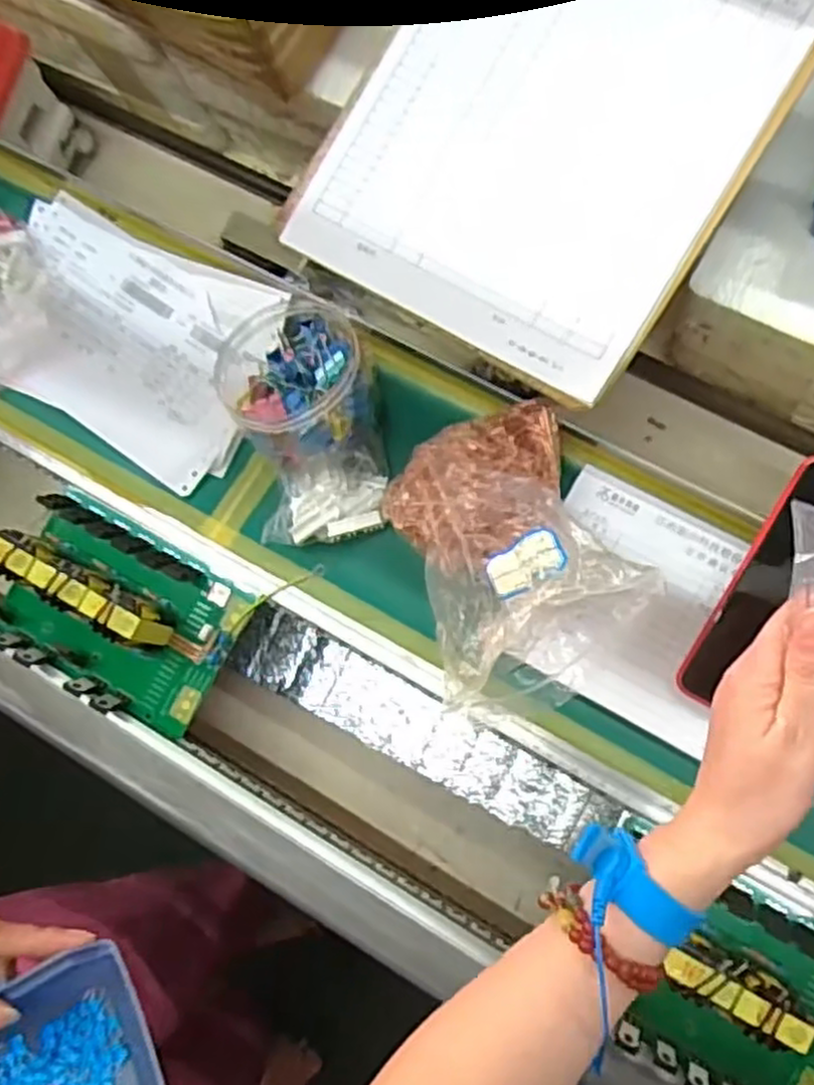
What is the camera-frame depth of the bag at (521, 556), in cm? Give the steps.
Opposite edges: (461, 422), (559, 704)
Physical size across the line of sight: about 17.8 cm
Apparent size = sqrt((559 - 461)^2 + (704 - 422)^2) = 299 px
Focal length: about 770 px
Depth = focal length * physical size / apparent size = 770 * 17.8 / 299 = 45.8 cm
